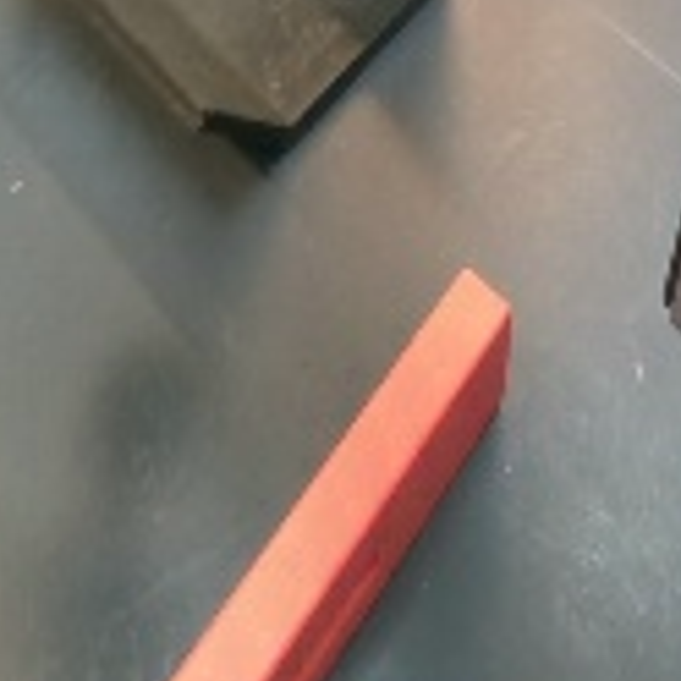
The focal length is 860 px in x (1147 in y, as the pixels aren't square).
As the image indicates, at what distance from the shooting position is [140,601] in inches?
9.07

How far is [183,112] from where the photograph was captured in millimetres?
240

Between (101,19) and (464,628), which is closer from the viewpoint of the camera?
(464,628)

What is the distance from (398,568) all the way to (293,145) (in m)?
0.108

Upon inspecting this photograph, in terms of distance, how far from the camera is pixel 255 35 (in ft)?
0.934

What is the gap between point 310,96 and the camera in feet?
0.897

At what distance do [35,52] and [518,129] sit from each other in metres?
0.164

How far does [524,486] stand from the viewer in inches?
8.99

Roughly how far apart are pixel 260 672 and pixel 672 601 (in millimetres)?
105

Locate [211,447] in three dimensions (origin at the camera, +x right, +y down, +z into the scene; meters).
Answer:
(-0.034, 0.021, 0.243)

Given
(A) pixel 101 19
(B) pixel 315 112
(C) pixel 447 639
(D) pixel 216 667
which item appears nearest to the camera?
(D) pixel 216 667

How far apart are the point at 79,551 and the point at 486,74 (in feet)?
0.533

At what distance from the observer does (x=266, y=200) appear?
0.270 meters

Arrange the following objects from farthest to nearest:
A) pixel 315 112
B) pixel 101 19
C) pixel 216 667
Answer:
1. pixel 315 112
2. pixel 101 19
3. pixel 216 667

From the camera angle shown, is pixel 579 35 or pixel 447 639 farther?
pixel 579 35

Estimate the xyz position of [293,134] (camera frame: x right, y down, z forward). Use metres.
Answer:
(-0.014, -0.049, 0.274)

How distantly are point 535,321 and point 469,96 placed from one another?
0.066 meters

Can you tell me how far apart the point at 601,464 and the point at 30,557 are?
15.0 centimetres

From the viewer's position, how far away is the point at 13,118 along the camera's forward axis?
29.1cm

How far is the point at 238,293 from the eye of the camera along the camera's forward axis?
0.259 meters

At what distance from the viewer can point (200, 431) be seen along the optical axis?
0.245 m

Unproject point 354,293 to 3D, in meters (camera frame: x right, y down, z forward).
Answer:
(0.005, -0.011, 0.255)

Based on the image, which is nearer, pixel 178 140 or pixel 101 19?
pixel 101 19
